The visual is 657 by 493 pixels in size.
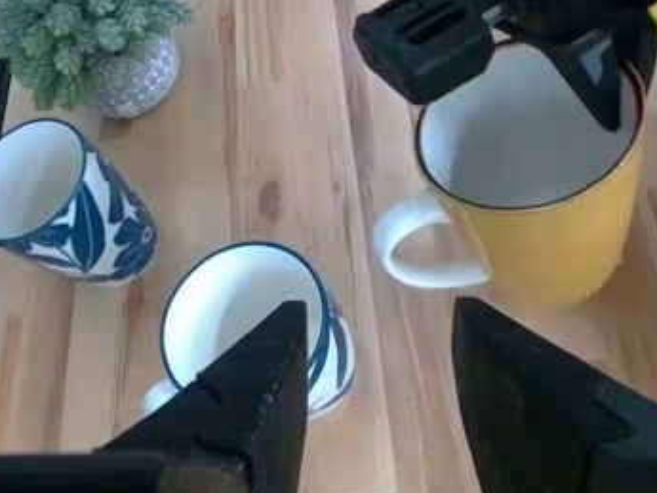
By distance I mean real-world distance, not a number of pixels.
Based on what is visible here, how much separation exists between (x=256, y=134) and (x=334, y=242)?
11.6 cm

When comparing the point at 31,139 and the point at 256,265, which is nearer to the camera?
the point at 256,265

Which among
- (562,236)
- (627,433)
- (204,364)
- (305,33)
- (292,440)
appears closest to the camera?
(627,433)

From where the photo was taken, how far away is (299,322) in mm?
95

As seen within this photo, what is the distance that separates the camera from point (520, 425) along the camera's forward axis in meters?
0.077

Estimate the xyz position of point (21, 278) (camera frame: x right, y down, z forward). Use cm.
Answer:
(-23.8, 2.5, 47.6)

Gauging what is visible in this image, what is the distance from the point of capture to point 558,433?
0.221 feet

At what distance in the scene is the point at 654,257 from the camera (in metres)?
0.361

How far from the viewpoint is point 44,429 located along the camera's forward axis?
42.0 centimetres

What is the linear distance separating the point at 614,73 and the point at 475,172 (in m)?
0.073

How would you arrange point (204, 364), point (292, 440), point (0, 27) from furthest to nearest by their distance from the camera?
point (0, 27), point (204, 364), point (292, 440)

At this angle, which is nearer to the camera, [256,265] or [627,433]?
[627,433]

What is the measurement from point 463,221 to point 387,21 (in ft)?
0.301

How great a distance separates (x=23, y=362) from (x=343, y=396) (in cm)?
23.9

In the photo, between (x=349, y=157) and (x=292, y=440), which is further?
(x=349, y=157)

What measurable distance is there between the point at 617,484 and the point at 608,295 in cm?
33.1

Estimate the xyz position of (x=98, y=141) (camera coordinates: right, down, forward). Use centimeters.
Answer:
(-19.4, -8.9, 51.4)

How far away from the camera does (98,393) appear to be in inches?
16.57

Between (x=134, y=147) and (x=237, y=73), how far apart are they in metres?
0.104

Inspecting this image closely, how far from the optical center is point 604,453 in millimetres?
60

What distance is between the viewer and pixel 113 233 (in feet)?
1.290

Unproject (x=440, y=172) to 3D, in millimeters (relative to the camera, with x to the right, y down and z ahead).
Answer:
(50, -33, 275)

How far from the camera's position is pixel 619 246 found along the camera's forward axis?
0.306 meters
